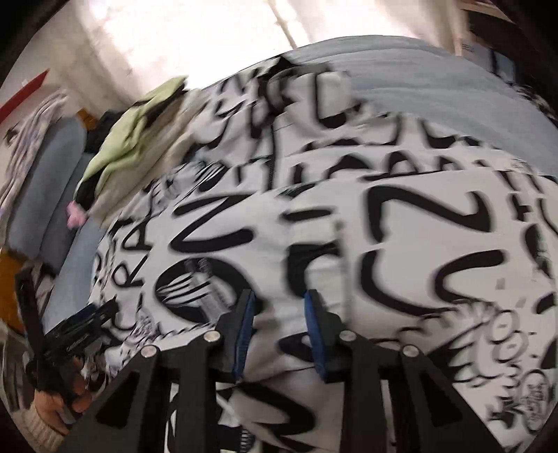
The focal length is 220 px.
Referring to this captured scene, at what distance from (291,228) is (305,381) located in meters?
0.108

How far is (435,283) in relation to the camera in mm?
106

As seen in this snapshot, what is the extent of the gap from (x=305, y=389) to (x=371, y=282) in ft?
0.250

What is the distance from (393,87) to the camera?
0.798 ft

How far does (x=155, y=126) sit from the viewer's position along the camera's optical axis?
0.270 meters

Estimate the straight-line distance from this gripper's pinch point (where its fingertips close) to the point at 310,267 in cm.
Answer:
2.8

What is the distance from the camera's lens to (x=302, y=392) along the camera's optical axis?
3.69 inches

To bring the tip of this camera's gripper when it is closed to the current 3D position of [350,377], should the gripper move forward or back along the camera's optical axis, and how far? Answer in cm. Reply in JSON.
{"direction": "back", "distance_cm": 7.3}

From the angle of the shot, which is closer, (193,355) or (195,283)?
(193,355)

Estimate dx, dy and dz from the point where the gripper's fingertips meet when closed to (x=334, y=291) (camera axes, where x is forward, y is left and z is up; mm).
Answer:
(-2, -33, 4)

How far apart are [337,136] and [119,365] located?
35.2 cm

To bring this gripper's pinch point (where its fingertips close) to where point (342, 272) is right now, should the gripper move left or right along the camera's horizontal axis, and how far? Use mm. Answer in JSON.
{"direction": "right", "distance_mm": 39}

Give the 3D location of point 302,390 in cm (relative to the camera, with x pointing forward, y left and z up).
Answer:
(9.4, -1.2, -8.2)

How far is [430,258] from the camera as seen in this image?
4.51 inches

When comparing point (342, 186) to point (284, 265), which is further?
point (342, 186)

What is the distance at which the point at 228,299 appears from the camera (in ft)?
0.487

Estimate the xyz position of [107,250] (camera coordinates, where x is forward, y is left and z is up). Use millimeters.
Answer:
(285, 306, -19)

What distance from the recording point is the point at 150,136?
26.2 cm

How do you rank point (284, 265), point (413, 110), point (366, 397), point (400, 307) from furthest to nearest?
1. point (413, 110)
2. point (284, 265)
3. point (400, 307)
4. point (366, 397)

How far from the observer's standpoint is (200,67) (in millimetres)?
796

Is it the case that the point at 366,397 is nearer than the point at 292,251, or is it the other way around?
the point at 366,397

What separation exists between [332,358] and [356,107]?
9.57 inches

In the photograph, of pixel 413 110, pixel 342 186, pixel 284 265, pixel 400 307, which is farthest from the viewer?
pixel 413 110

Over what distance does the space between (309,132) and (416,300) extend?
20.2 centimetres

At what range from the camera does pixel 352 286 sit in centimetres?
12.6

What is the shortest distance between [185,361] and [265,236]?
0.380 ft

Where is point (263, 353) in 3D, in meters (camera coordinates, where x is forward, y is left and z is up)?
(0.112, 0.010, -0.067)
